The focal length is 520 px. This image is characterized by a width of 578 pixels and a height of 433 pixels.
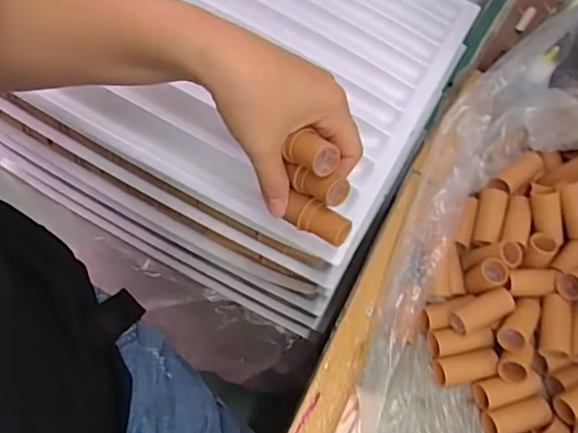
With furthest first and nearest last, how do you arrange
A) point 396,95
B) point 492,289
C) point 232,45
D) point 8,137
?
point 8,137, point 396,95, point 492,289, point 232,45

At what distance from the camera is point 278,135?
1.055 ft

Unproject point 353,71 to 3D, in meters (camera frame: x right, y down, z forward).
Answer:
(0.057, -0.128, 0.463)

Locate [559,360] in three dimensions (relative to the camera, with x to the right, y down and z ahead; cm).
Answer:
(20.4, 10.8, 39.4)

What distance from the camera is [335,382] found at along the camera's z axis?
1.199 ft

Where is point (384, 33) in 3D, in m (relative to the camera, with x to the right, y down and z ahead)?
(0.088, -0.169, 0.483)

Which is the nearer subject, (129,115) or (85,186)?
(129,115)

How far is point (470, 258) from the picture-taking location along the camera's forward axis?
0.428 metres

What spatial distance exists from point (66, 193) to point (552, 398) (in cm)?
53.1

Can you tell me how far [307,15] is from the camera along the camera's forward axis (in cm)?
48.5

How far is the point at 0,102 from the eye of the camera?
476 millimetres

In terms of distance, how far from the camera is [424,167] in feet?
1.434

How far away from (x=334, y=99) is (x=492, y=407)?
0.249 m

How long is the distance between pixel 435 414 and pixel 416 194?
0.169 m

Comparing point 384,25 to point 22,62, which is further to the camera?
point 384,25

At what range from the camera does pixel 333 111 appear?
0.325 m

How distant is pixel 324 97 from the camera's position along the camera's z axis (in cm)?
32.2

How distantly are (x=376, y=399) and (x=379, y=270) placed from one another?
3.74 inches

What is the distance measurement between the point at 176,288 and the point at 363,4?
388 mm

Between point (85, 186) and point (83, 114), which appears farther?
point (85, 186)

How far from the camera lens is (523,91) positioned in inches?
17.18

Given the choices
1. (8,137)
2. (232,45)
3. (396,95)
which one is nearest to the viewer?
(232,45)

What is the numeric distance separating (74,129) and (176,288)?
0.257 m
